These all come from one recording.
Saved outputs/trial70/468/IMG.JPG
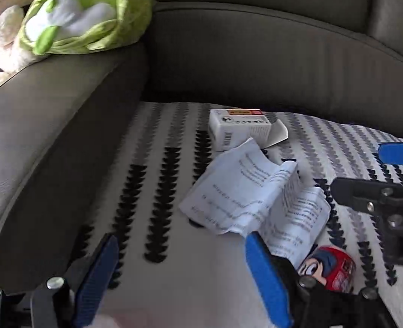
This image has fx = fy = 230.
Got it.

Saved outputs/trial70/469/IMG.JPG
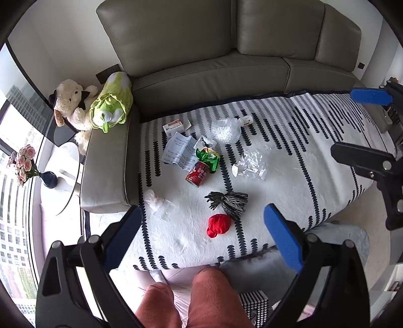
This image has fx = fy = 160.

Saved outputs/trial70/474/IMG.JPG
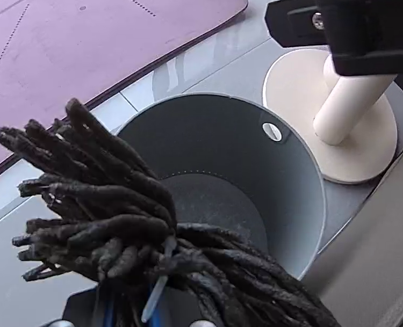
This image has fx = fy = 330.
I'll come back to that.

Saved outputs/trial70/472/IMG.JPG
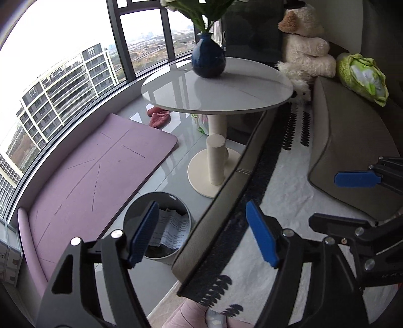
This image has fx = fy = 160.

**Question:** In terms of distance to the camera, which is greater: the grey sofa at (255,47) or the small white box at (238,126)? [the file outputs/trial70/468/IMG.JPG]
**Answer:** the grey sofa

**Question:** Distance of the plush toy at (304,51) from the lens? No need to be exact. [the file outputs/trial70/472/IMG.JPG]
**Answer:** 363 mm

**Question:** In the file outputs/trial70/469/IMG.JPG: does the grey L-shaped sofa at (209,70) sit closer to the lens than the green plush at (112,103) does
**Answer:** no

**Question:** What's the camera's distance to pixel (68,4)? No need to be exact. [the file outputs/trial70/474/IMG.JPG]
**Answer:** 786 mm

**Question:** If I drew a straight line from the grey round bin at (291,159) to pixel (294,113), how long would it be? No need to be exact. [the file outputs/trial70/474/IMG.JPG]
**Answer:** 337 mm

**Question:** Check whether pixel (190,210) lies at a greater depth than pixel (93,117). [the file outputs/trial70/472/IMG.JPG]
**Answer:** no

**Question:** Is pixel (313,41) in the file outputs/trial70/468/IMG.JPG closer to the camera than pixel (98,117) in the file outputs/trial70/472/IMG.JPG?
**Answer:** yes

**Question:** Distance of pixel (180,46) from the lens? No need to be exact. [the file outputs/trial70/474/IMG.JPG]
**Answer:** 737 mm

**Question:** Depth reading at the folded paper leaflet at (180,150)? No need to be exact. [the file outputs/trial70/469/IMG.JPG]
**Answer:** 681 mm

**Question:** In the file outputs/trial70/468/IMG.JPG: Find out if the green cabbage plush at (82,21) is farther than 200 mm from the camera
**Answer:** yes

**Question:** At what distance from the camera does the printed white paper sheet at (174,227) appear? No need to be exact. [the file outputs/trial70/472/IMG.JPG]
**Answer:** 536 mm

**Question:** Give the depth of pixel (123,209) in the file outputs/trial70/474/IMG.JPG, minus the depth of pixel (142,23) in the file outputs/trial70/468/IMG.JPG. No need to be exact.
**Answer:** -245 mm

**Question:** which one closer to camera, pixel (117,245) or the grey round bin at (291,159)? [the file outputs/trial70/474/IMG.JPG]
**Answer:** pixel (117,245)

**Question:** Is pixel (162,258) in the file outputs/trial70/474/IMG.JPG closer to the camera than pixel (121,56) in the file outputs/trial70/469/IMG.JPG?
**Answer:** yes

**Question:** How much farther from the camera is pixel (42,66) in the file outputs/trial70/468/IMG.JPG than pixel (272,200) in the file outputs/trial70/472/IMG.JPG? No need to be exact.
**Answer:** 76 mm

